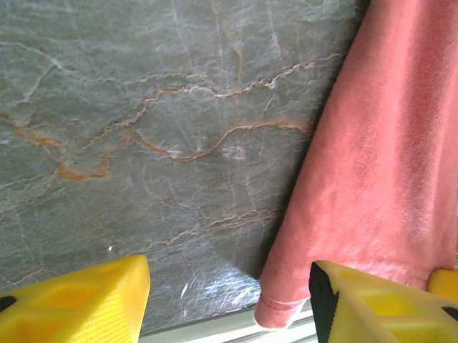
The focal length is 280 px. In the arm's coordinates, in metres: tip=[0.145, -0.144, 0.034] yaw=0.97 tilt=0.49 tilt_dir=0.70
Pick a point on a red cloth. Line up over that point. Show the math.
Red cloth: pixel (373, 206)
Where the gripper would land: (199, 226)
Error right in the picture: about 0.081 m
Error up in the picture: about -0.008 m (as if seen from straight overhead; perspective puts the point's pixel above the landing spot)
Picture right, in the arm's axes = (cos(yaw), sin(yaw)) = (cos(0.97), sin(0.97)) = (0.565, 0.825)
Picture up, in the arm's axes = (-sin(yaw), cos(yaw)) = (-0.825, 0.565)
Move = error right * picture right + error up * picture up = 0.081 * (0.565, 0.825) + (-0.008) * (-0.825, 0.565) = (0.052, 0.062) m
Target = tip + move = (0.145, -0.144) + (0.052, 0.062) = (0.197, -0.082) m
Distance to move = sqrt(0.052^2 + 0.062^2) = 0.081 m
Lined up already (within 0.02 m)? 0.081 >= 0.02, so no
